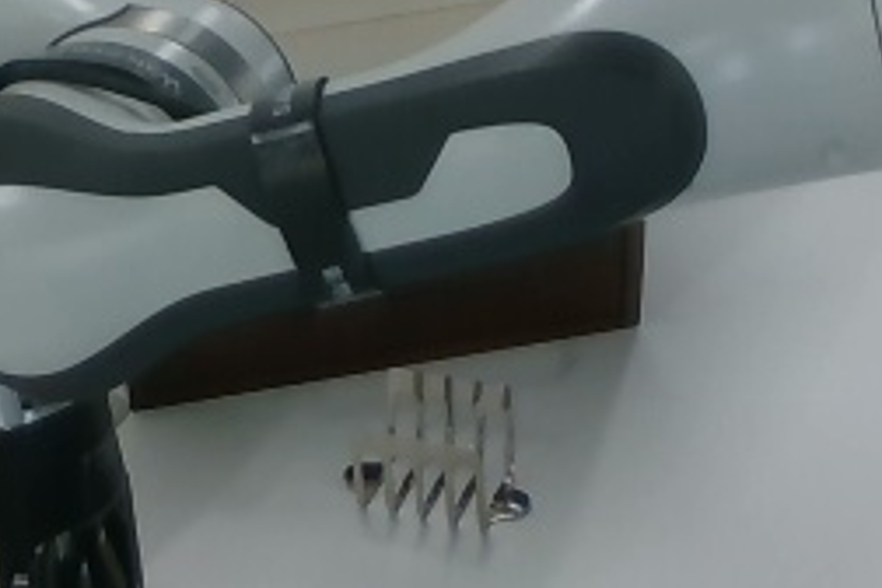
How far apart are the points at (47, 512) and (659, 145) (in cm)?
31.8
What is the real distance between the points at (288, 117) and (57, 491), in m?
0.248
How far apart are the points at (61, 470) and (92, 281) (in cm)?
18.8
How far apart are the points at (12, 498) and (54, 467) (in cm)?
2.1
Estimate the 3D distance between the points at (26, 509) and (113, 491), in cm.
3.9
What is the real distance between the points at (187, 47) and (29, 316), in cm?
12.2
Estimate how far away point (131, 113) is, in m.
0.675
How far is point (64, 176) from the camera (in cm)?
64.6
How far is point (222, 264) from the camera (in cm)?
64.2
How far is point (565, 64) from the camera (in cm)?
59.6
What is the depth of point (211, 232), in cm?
63.7
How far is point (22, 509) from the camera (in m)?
0.826
